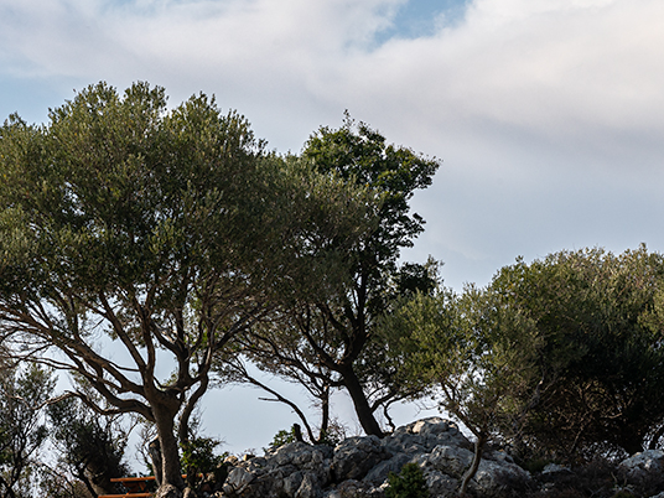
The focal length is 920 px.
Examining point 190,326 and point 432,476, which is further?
point 190,326

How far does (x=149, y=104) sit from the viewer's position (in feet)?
97.0

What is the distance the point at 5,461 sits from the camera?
34572 millimetres

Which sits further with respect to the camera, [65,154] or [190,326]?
[190,326]

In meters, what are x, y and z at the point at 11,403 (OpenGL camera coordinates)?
(-11.98, -5.77, -36.36)

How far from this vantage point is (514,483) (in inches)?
1141

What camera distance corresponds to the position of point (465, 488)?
2806 centimetres

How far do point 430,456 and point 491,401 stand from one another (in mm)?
3033

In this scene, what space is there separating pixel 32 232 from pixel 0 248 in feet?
3.58

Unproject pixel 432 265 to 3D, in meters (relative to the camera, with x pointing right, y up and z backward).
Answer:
(4.57, -0.75, -41.03)

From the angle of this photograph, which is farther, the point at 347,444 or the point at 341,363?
the point at 341,363

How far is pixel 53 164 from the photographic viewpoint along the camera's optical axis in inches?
1119

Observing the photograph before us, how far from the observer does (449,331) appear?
97.0ft

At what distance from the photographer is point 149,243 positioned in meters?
27.5

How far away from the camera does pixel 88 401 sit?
32700mm

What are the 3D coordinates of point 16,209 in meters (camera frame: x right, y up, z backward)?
(-9.17, 1.18, -27.89)

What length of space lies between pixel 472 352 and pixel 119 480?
13.4 metres

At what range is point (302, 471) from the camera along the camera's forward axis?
30.4 metres

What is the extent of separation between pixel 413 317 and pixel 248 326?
232 inches

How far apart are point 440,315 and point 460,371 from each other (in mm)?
2155

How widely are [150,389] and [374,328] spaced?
934 cm
